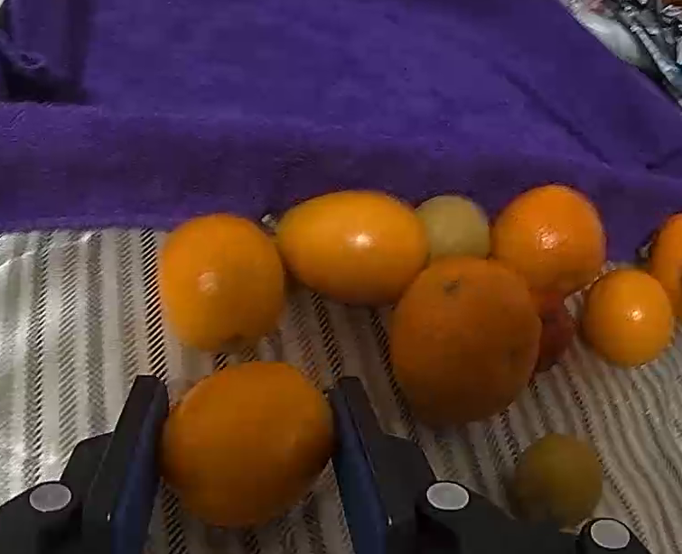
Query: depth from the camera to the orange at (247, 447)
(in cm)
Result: 9.8
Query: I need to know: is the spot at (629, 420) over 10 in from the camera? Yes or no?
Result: No
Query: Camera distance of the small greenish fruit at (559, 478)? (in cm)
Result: 12.8
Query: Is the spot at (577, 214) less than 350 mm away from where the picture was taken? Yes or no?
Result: Yes
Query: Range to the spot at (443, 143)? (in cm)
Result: 16.6
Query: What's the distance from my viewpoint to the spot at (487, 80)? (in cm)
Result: 28.2
